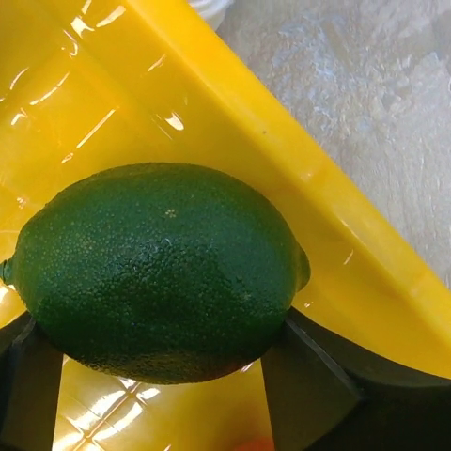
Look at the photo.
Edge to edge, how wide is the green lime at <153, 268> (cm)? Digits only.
7.1
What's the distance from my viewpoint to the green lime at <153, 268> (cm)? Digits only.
9.8
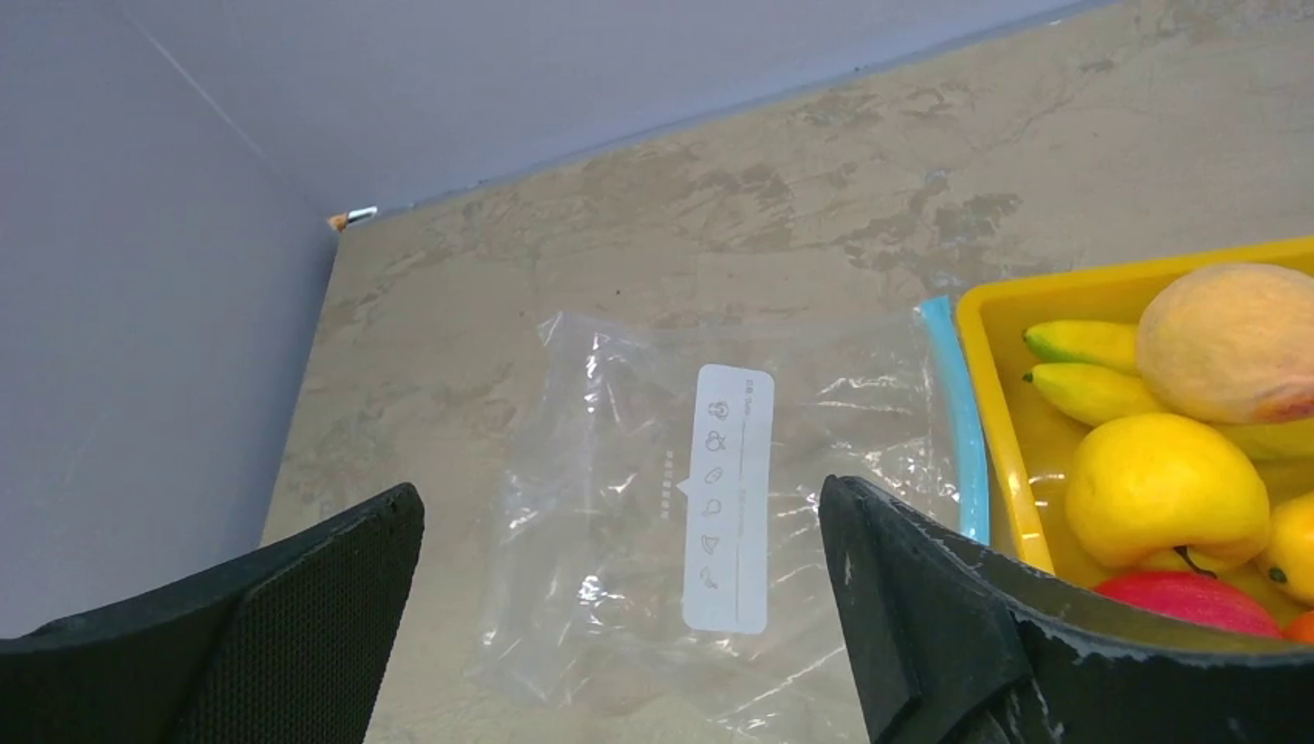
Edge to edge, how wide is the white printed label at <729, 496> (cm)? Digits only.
3.9
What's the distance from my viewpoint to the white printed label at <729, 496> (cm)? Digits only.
31.7
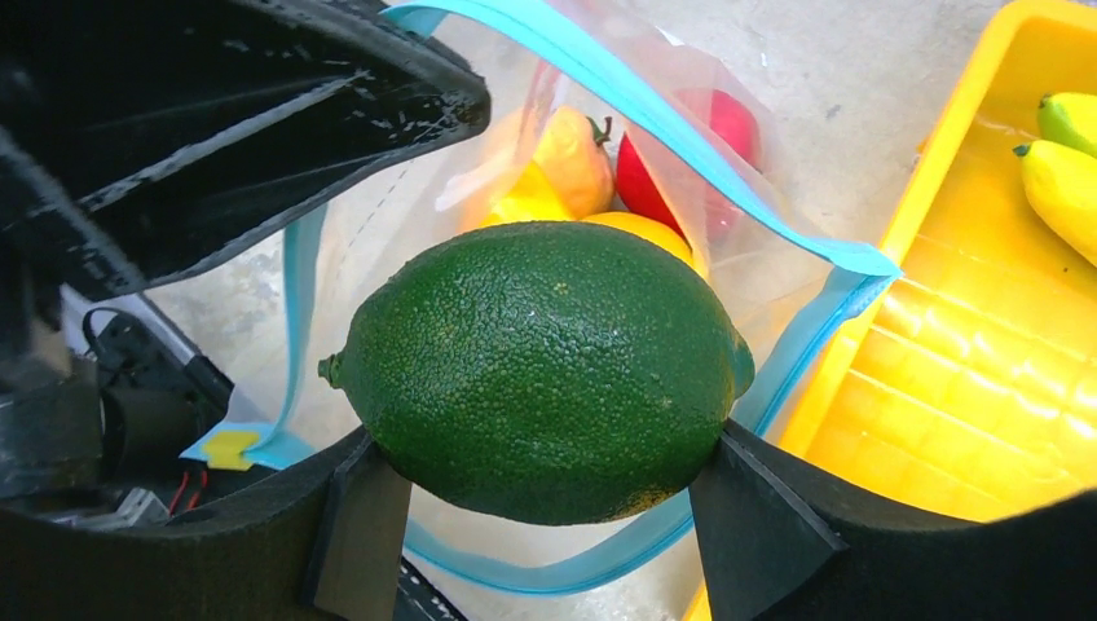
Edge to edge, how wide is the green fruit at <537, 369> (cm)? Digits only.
6.5
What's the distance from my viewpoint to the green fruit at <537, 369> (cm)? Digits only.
9.4
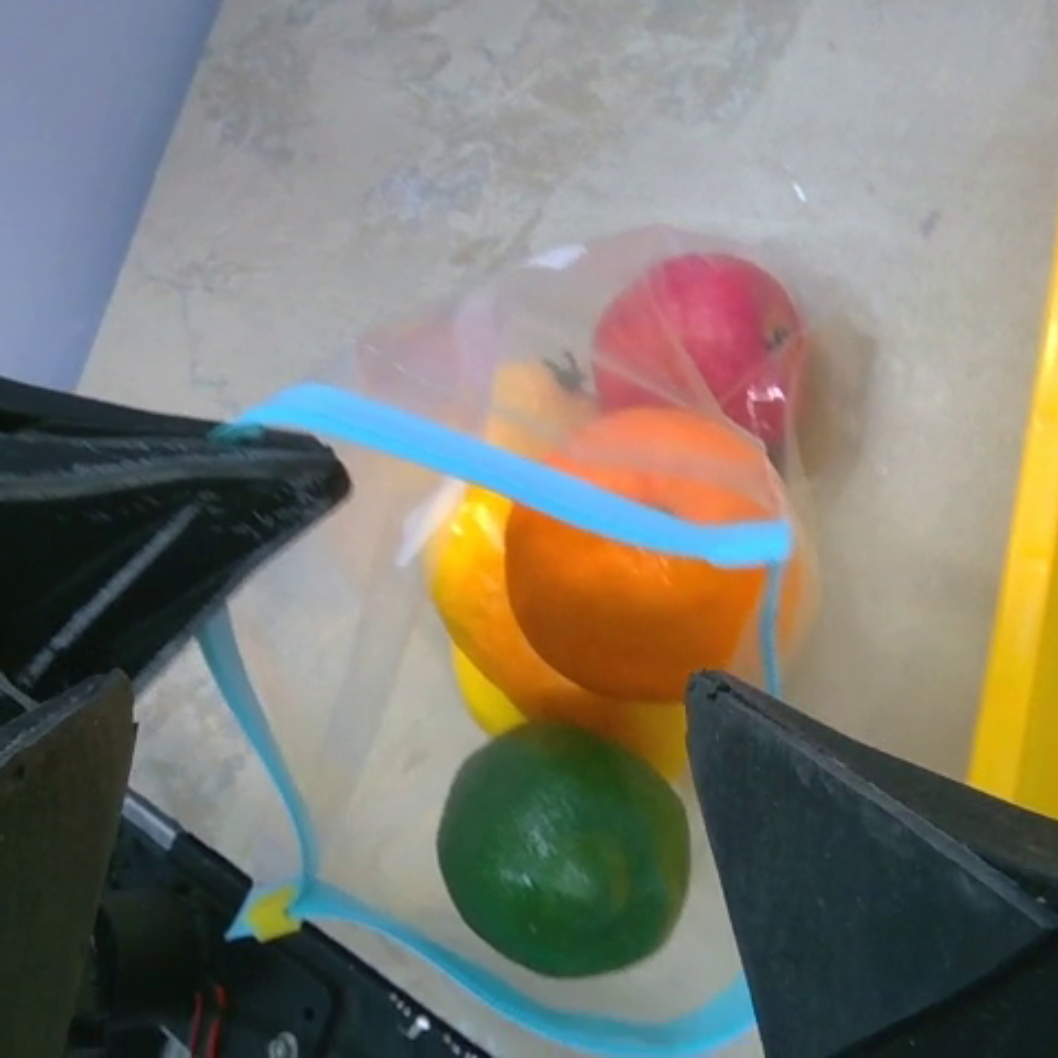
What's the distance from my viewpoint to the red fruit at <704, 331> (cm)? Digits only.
32.0
